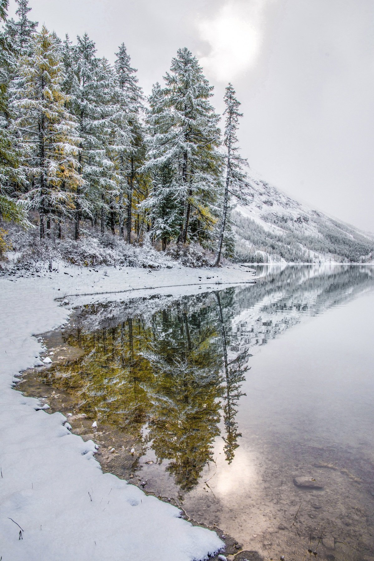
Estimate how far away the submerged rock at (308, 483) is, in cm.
341.8
